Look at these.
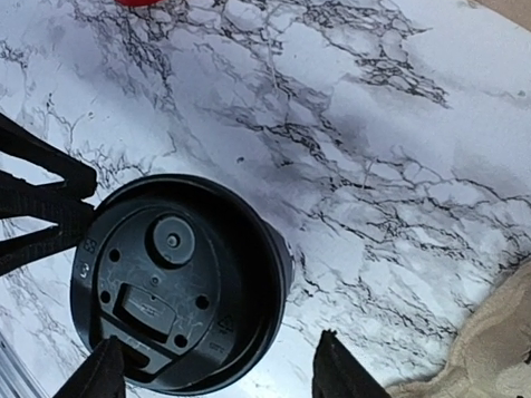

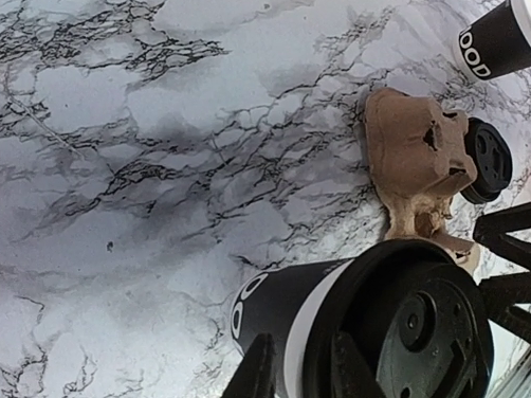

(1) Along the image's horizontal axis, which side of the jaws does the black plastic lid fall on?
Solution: Right.
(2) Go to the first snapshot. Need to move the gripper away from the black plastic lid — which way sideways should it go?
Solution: Right.
